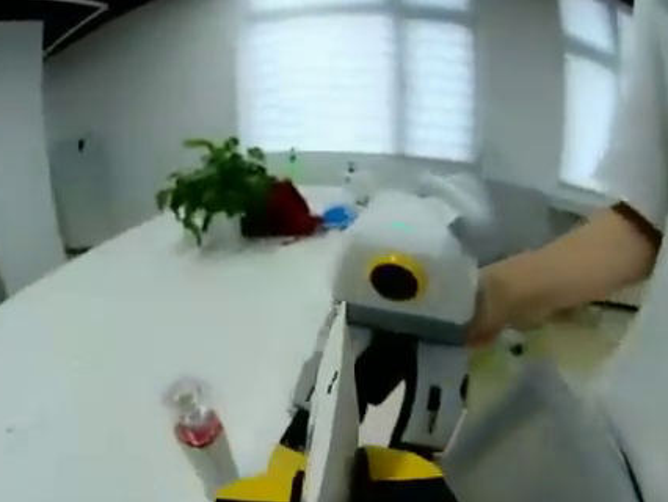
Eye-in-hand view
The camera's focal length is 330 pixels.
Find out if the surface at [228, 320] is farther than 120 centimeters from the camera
No.
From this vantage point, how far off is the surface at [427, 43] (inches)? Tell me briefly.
The surface at [427, 43] appears at a camera distance of 78.8 inches.
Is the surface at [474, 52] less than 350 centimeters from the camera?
Yes.
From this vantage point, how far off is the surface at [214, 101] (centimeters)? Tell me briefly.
The surface at [214, 101] has a depth from the camera of 235.0 centimeters.
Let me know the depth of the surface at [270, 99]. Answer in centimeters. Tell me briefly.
Looking through the camera, the surface at [270, 99] is about 230.7 centimeters away.
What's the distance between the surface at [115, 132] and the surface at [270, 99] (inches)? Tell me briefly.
The straight-line distance between the surface at [115, 132] and the surface at [270, 99] is 61.3 inches.
